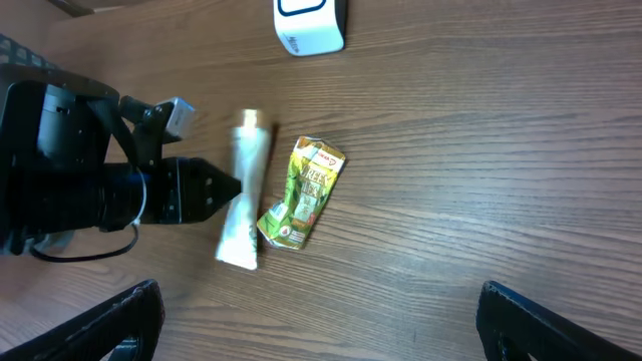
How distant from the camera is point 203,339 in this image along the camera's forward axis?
1.500 feet

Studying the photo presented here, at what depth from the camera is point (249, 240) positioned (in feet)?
1.404

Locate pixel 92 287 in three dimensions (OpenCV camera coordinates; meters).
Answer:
(-0.400, 0.192, 0.572)

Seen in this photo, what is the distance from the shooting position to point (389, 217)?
0.387 metres

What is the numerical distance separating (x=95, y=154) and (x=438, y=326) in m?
0.355

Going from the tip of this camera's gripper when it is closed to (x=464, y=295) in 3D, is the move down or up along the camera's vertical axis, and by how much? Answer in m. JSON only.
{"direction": "down", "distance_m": 0.087}

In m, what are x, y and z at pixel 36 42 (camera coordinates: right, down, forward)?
(-0.744, -0.361, 0.853)

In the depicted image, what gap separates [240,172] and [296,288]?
0.172 m

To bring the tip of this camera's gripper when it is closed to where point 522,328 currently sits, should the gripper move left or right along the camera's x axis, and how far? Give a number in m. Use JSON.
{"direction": "right", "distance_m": 0.047}

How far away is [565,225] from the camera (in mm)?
316

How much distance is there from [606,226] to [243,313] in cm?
42.0

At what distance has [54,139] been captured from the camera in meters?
0.218

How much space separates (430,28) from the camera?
416 millimetres

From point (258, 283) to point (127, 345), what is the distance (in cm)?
37.3

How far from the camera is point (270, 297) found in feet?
1.405

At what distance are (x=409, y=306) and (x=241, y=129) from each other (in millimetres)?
313

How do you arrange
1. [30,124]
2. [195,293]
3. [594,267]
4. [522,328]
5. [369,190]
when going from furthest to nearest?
[195,293], [369,190], [594,267], [30,124], [522,328]

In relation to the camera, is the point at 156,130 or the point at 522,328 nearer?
the point at 522,328

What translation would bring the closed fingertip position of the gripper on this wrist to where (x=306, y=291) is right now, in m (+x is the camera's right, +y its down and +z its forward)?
(-0.014, 0.107, 0.315)

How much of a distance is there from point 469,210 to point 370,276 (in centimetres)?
13.4

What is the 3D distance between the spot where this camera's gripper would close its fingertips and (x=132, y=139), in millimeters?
247

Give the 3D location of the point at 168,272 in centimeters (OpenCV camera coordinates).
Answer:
(-23.5, 14.6, 50.8)

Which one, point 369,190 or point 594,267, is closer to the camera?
point 594,267

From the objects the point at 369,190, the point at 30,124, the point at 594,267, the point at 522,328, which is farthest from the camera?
the point at 369,190

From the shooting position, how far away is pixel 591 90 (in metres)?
0.331

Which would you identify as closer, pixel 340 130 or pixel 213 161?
pixel 340 130

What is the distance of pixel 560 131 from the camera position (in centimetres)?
33.5
